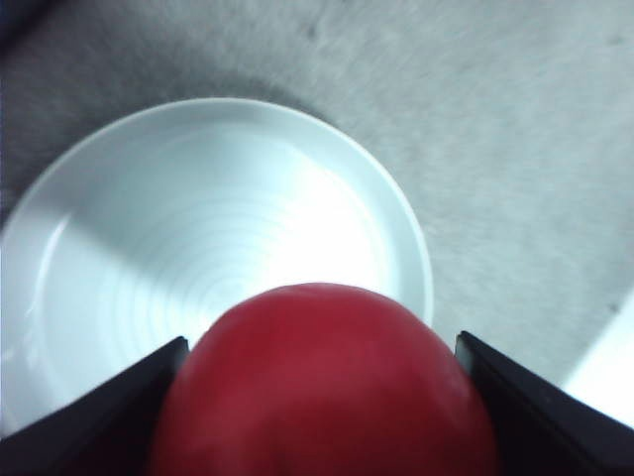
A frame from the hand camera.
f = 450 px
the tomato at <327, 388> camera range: 8.0 cm
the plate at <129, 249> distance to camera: 19.2 cm
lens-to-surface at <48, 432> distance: 7.7 cm
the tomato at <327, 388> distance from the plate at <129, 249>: 14.1 cm
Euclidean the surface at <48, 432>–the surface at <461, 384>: 7.7 cm
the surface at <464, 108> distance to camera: 23.3 cm
